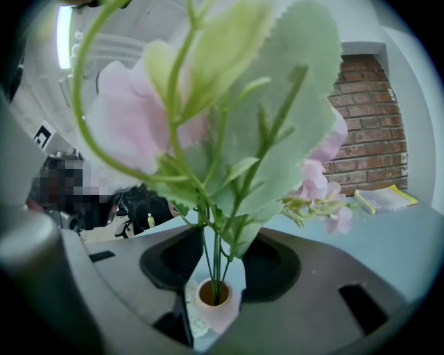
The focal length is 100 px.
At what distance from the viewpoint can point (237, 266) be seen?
0.199 meters

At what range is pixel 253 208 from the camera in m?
0.075

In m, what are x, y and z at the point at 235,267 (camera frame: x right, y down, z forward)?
(0.037, 0.221, 0.198)

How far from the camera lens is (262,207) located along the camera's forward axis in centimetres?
7.4

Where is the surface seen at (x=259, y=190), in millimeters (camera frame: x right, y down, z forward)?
(28, 12, 73)

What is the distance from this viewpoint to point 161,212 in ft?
3.437

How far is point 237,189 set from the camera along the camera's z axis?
7.5cm

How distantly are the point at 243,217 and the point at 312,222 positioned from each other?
0.374 metres

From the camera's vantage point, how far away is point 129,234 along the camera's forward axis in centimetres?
153.9

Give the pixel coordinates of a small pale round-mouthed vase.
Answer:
(216, 312)

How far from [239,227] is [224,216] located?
0.015 meters

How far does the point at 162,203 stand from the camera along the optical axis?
1082mm

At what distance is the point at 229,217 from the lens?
79 mm

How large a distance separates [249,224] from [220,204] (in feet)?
0.092
